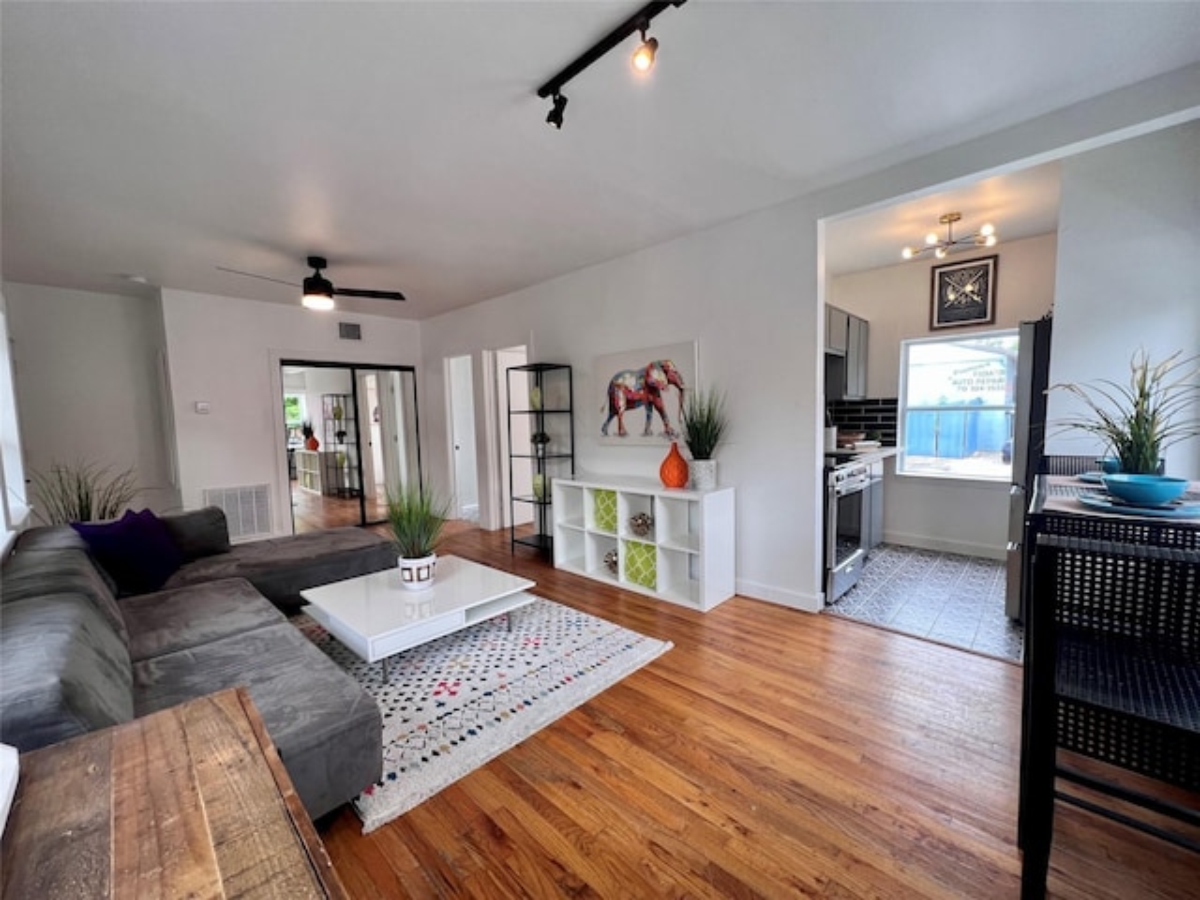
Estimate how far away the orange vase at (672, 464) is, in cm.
344.7
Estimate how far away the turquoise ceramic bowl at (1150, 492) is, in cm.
121.4
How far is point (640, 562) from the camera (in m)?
3.567
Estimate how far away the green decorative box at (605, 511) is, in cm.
387.1
